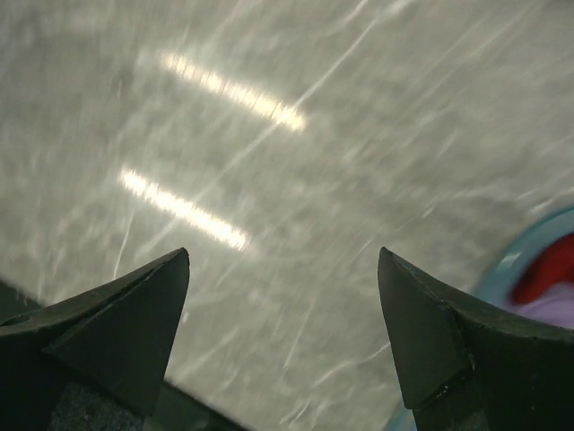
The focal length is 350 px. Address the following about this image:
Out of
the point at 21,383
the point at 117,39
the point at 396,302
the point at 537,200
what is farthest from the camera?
the point at 117,39

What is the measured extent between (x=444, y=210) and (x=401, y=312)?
0.238m

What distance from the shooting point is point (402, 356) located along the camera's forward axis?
11.5cm

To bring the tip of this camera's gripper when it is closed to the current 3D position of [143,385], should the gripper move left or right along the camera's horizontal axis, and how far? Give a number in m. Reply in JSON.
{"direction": "left", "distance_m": 0.040}

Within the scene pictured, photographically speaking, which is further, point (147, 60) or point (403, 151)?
point (147, 60)

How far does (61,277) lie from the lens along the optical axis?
39.6 centimetres

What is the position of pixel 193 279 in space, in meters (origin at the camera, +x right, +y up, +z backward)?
(-0.106, -0.069, -0.370)

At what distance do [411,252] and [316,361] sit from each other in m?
0.143

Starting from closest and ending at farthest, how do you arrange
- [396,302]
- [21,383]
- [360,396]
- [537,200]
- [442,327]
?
[21,383] < [442,327] < [396,302] < [537,200] < [360,396]

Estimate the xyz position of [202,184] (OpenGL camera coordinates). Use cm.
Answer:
(-9.5, 3.0, -36.3)

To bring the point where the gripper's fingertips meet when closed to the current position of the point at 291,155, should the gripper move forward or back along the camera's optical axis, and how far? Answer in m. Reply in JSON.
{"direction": "forward", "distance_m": 0.198}

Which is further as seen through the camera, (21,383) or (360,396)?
(360,396)

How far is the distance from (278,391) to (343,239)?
17.0 centimetres

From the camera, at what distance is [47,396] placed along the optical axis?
0.066m

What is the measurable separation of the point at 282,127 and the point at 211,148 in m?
0.076

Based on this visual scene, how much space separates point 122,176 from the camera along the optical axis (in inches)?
14.88

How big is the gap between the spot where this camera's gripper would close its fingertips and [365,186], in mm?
206

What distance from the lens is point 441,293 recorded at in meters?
0.096

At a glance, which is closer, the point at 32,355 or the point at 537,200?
the point at 32,355

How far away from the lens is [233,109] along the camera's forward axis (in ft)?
1.163

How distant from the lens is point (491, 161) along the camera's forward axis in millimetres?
318

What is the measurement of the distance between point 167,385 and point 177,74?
330 mm

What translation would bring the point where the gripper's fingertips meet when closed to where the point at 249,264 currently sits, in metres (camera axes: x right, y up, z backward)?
(-0.040, -0.033, -0.210)

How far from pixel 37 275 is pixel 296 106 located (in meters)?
0.350

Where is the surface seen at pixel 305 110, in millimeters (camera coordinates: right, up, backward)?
(11, 100, -343)

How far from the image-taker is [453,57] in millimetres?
319

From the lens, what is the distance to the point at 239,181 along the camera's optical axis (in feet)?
1.170
